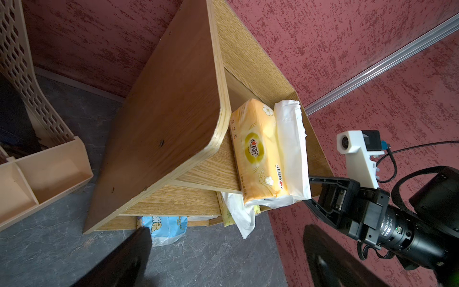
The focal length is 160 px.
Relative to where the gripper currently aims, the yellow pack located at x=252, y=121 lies 33 millimetres to the right and 15 millimetres up.
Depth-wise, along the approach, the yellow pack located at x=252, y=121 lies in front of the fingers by 141 millimetres.
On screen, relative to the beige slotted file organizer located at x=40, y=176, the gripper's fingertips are lower.
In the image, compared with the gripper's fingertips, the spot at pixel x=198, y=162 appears higher.
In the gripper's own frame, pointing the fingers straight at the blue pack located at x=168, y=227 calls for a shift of 140 millimetres to the left and 248 millimetres down.
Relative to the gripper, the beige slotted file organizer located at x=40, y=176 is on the left.
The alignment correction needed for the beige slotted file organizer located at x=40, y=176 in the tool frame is 343 millimetres to the left and 97 millimetres down.
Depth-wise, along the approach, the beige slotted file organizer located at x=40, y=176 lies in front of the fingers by 173 millimetres.
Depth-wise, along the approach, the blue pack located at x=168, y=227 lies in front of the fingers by 189 millimetres.
